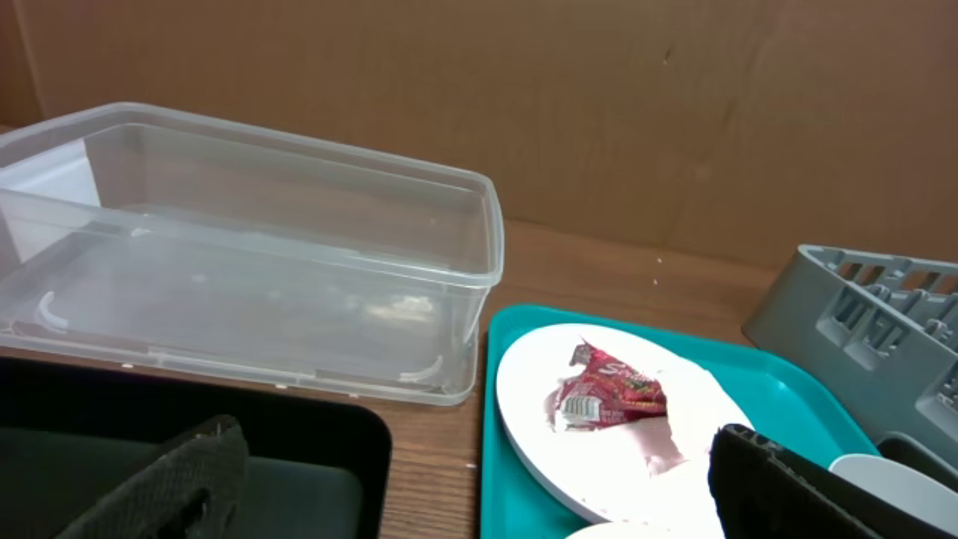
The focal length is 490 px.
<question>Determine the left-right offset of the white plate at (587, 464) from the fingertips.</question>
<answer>Right: 6.7 cm</answer>
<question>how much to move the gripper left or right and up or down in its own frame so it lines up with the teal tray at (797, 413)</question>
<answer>Right: 26.3 cm, down: 21.1 cm</answer>
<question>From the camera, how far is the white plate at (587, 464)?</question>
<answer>About 30.4 cm</answer>
